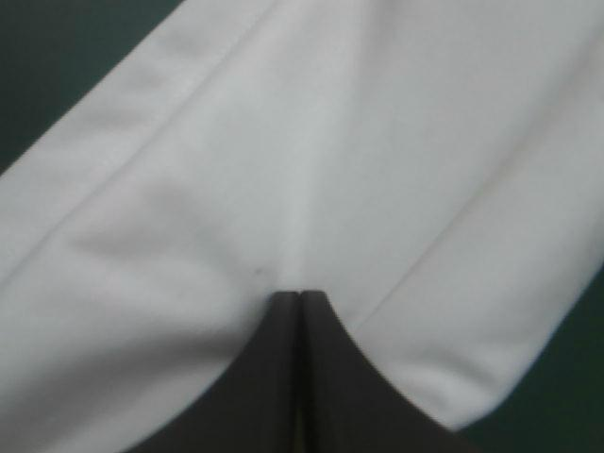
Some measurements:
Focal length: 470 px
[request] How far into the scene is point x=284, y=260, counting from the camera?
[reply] 12.2 cm, roughly.
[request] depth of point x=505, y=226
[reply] About 13.6 cm from the camera.
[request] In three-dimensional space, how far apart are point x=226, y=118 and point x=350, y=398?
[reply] About 7.3 cm, straight-line.
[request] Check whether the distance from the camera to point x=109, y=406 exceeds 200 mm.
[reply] No
